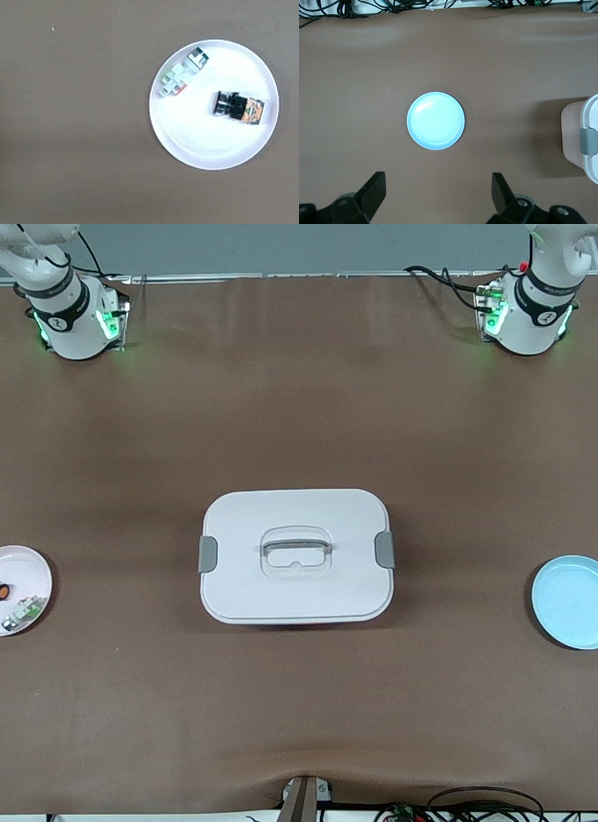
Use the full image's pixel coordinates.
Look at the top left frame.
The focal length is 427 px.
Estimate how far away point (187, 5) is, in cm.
59.9
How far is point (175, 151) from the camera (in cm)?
62.8
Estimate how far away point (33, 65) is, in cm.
62.4
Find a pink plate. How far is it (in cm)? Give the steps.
Location: (205, 150)
Edge pixels: (213, 39), (213, 169)
Span in the image = 169 - 39 = 130 px
Physical span ≈ 18.5 cm
Distance from the camera = focal length · physical span / span in the image = 427 · 18.5 / 130 = 60.8 cm
